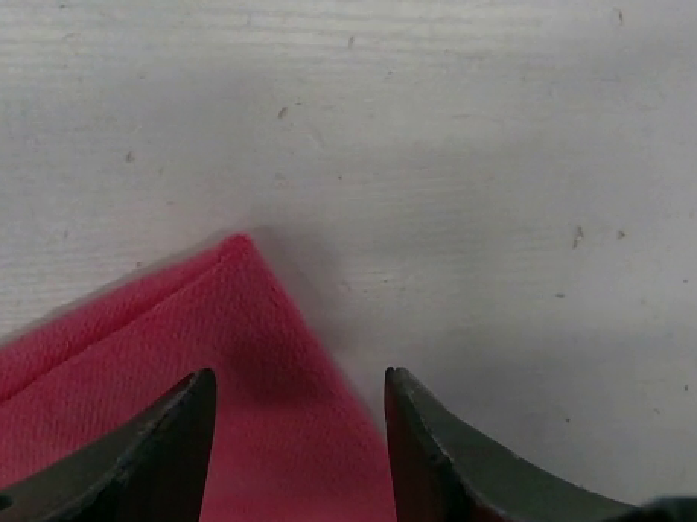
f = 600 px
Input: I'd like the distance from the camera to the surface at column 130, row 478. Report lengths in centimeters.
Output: roughly 8.0 cm
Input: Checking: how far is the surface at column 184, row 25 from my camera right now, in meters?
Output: roughly 0.157 m
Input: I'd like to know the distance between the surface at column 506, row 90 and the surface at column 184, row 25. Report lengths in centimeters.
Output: roughly 9.2 cm
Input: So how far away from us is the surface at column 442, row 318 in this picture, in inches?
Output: roughly 7.6 in
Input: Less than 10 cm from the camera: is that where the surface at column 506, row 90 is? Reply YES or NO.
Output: NO
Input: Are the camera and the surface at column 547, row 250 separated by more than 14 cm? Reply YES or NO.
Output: YES
